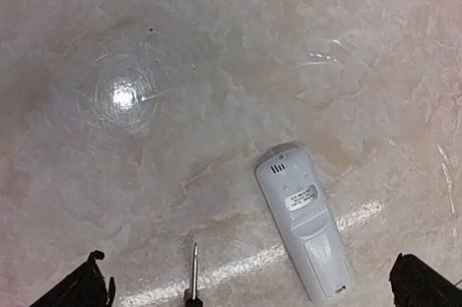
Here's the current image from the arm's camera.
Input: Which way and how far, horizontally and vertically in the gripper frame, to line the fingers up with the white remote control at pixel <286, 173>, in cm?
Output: Right 3.1 cm / down 7.1 cm.
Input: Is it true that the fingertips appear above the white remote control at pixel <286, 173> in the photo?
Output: No.
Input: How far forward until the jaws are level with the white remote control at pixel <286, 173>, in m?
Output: 0.150 m.
